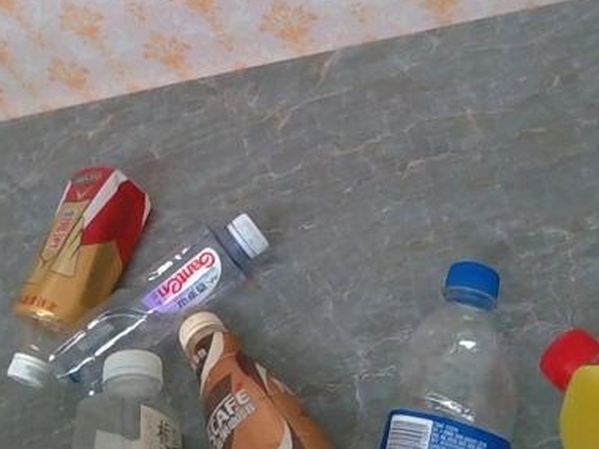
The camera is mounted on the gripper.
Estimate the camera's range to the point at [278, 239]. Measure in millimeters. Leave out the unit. 494
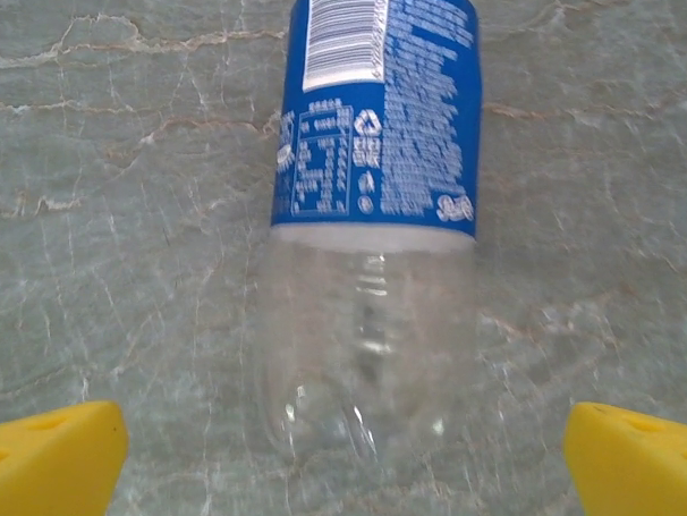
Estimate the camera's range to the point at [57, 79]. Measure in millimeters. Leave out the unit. 178
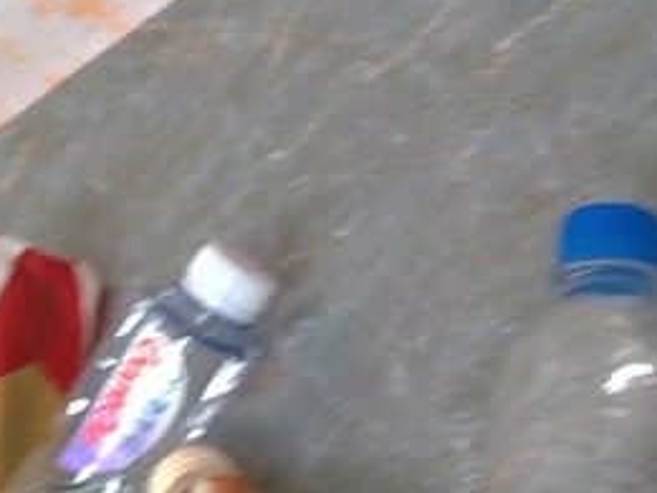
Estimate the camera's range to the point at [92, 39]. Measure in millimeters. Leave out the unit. 619
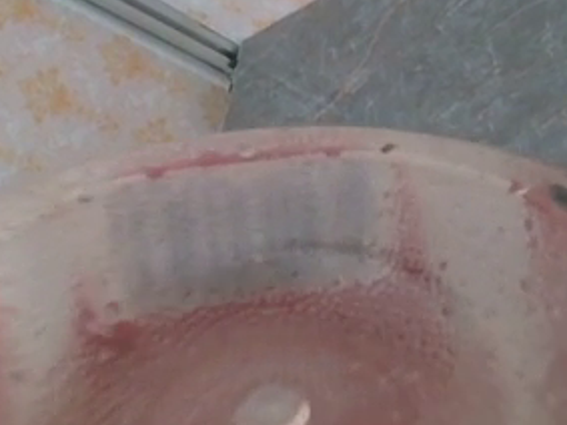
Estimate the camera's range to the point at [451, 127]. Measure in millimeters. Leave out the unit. 515
